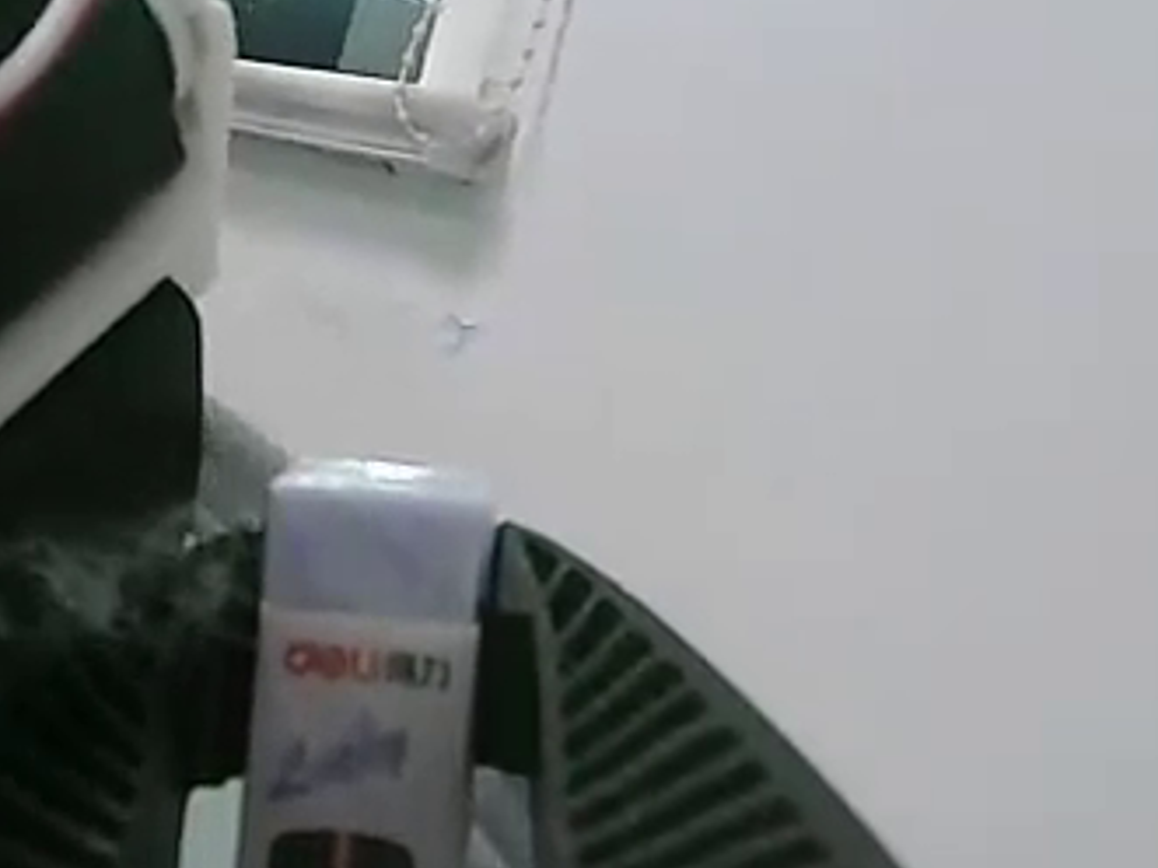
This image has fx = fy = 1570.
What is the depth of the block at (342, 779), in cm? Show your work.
Physical size ≈ 1.7 cm
Opposite edges: (246, 771), (469, 791)
Size in pixels = sqrt((469 - 246)^2 + (791 - 771)^2) = 224 px
Depth = focal length * physical size / size in pixels = 1570 * 1.7 / 224 = 11.9 cm
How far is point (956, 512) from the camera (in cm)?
51.1
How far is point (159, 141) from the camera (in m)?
0.137
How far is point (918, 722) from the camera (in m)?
0.507
